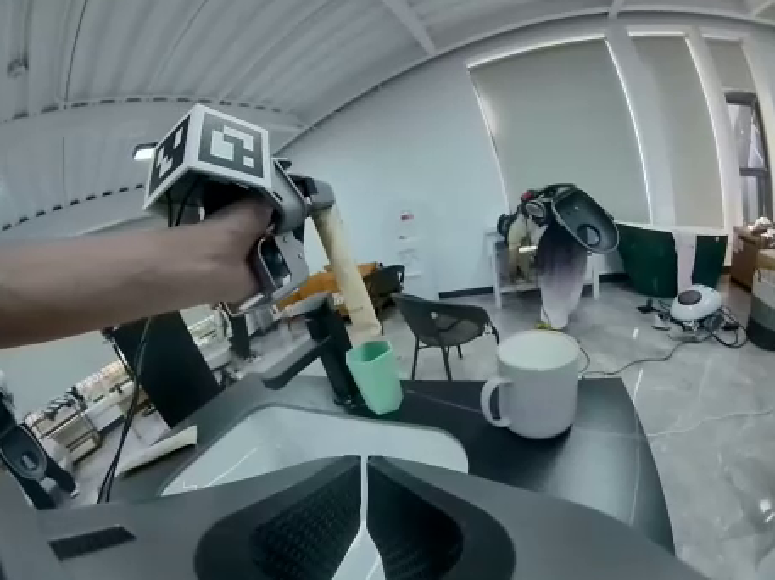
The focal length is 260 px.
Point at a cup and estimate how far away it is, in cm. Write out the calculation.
Position in the image: (375, 377)
Edge pixels: (358, 386), (398, 367)
Size in the image = sqrt((398 - 358)**2 + (386 - 367)**2) = 44 px
True size ~ 5.9 cm
Distance = focal length * true size / size in the image = 260 * 5.9 / 44 = 34.9 cm
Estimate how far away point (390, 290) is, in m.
2.611
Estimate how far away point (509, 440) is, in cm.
25.2
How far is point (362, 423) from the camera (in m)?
0.365
